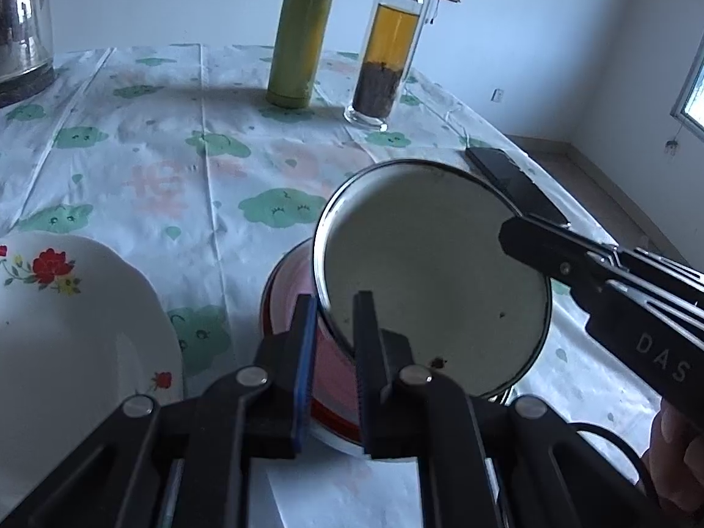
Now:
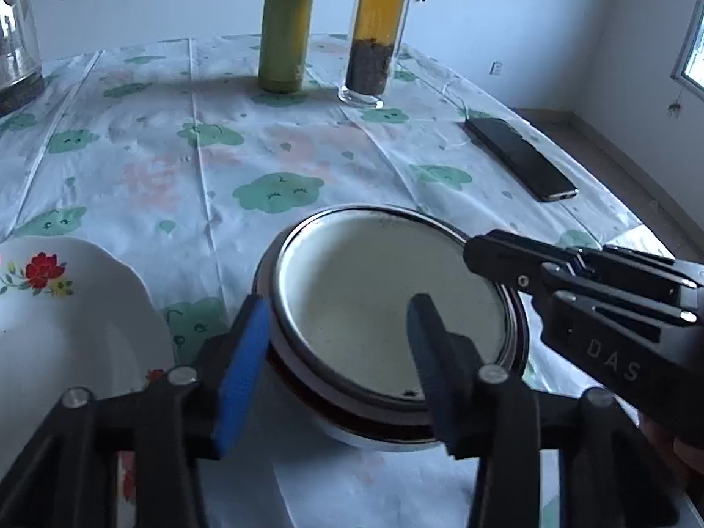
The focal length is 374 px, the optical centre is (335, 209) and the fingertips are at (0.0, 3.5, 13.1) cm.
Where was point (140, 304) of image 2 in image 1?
[149, 307]
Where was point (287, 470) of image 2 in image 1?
[280, 478]
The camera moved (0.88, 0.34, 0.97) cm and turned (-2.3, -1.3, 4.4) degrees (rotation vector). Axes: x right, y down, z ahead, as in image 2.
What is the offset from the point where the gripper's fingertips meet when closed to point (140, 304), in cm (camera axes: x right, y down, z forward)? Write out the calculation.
In image 1: (149, 307)
Lens distortion: too large to triangulate
Depth by eye ≈ 15.2 cm
Right of the camera ≈ -9.0 cm
Down from the camera ≈ 4.4 cm
From the fingertips = (right, down, depth) − fingertips = (-9.0, 4.4, 15.2) − (0.0, 3.5, 13.1) = (-9.0, 0.9, 2.1) cm
Between the fingers? no
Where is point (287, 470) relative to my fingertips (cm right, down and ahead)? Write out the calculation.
In image 1: (280, 478)
Lens distortion: too large to triangulate
Depth by eye ≈ 14.1 cm
Right of the camera ≈ -2.2 cm
Down from the camera ≈ 12.1 cm
From the fingertips = (right, down, depth) − fingertips = (-2.2, 12.1, 14.1) − (0.0, 3.5, 13.1) = (-2.2, 8.6, 1.0) cm
Between the fingers? no
